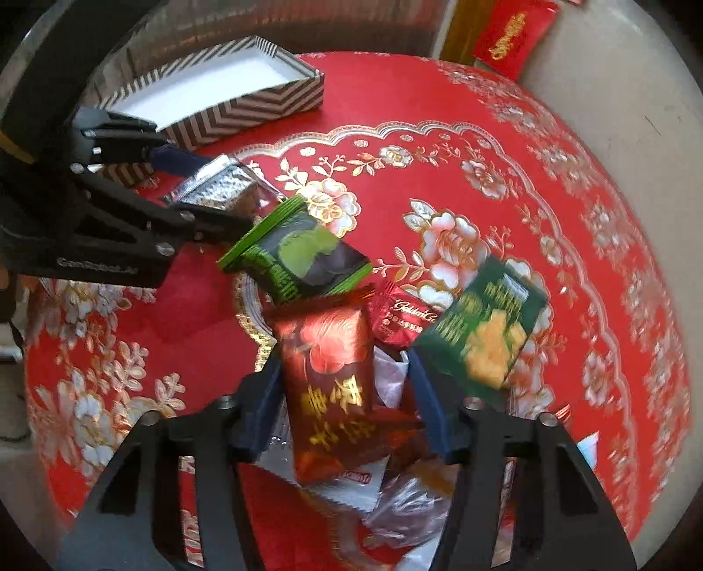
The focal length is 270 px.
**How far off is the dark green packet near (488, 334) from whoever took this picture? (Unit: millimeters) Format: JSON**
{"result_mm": 127}

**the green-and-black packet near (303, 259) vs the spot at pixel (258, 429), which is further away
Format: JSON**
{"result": "green-and-black packet near (303, 259)"}

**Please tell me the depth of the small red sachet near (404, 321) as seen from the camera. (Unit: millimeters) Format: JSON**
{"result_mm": 139}

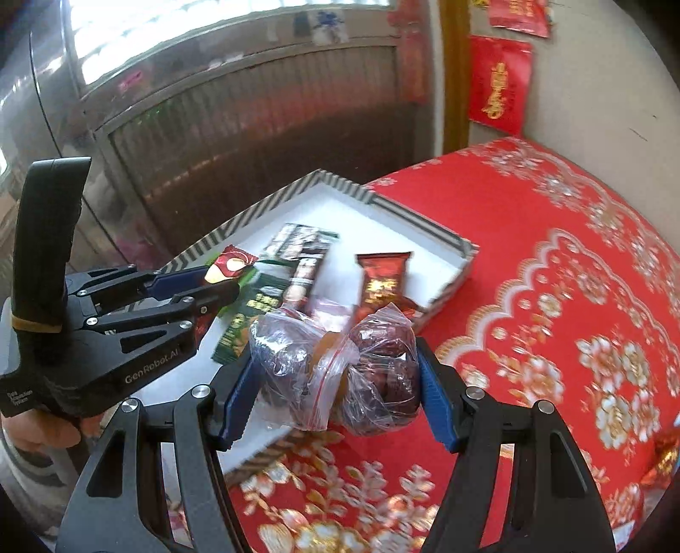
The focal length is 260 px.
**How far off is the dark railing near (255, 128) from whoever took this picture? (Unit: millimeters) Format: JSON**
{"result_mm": 409}

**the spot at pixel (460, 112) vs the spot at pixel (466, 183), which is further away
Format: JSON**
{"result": "spot at pixel (460, 112)"}

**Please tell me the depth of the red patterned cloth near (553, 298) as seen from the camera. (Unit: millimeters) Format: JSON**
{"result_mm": 191}

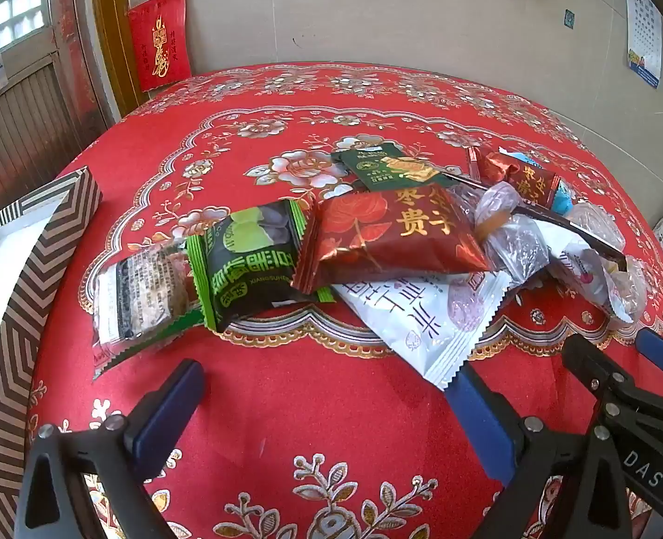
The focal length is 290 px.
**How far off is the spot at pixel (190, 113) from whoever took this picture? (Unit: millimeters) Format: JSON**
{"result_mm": 304}

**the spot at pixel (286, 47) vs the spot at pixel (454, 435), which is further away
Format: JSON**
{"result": "spot at pixel (286, 47)"}

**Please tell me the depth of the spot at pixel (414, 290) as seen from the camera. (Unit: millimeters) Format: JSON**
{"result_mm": 111}

